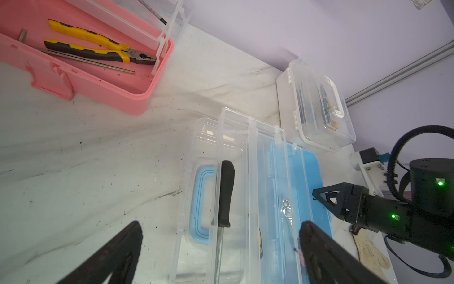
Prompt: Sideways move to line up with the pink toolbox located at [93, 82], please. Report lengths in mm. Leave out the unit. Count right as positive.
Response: -187

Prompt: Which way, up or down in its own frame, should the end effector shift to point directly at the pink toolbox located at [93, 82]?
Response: up

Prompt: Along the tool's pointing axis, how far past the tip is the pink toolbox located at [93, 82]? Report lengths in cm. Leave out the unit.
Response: 17.8

